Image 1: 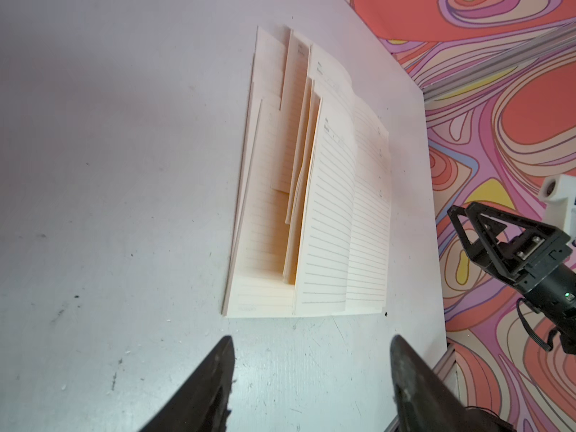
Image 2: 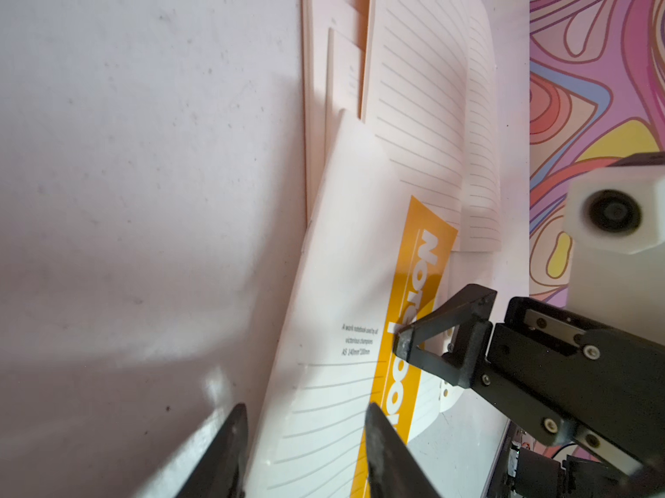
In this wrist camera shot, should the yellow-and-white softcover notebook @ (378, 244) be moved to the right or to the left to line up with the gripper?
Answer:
left
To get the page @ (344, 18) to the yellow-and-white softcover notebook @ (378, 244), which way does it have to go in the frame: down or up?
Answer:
down
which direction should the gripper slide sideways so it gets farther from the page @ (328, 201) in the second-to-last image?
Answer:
left
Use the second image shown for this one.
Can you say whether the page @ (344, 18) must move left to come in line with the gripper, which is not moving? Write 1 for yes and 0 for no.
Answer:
1
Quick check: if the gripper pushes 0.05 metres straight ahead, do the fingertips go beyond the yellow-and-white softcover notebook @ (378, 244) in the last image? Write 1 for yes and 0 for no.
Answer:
0
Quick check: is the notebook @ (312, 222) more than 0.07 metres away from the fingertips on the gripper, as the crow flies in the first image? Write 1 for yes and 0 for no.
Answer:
1
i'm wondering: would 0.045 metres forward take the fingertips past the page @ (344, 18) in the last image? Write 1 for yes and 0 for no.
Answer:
0
